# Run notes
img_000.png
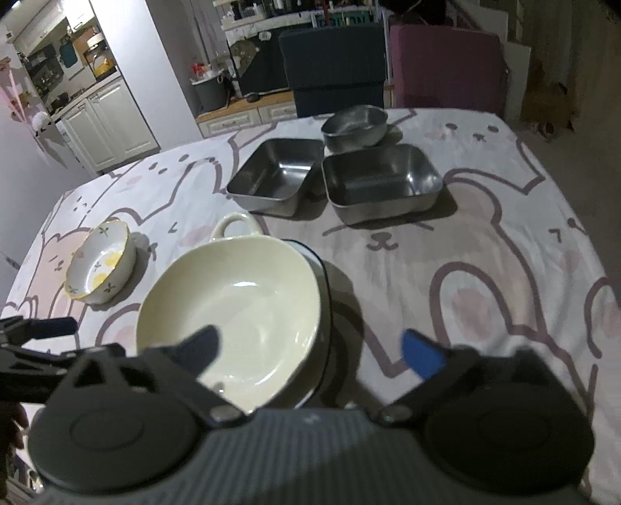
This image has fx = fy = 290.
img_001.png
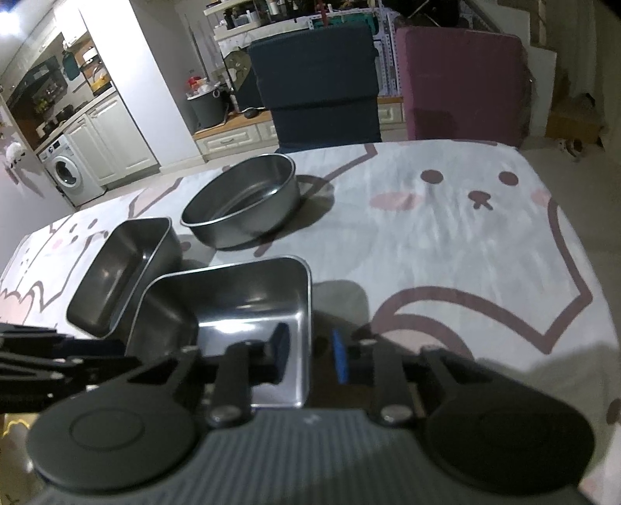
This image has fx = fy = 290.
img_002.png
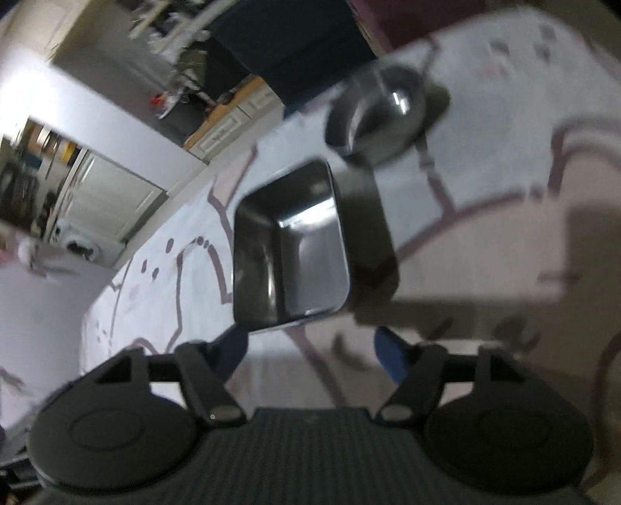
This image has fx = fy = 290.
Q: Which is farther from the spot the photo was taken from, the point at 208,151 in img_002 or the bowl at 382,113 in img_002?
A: the point at 208,151 in img_002
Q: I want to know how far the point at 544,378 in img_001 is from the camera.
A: 134 mm
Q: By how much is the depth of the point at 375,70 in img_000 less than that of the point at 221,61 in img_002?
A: 530 mm
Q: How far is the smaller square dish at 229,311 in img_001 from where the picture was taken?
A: 224 mm
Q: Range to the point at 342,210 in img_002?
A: 265 mm
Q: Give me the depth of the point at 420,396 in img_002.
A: 62 mm
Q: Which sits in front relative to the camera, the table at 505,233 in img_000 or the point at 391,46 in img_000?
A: the table at 505,233 in img_000
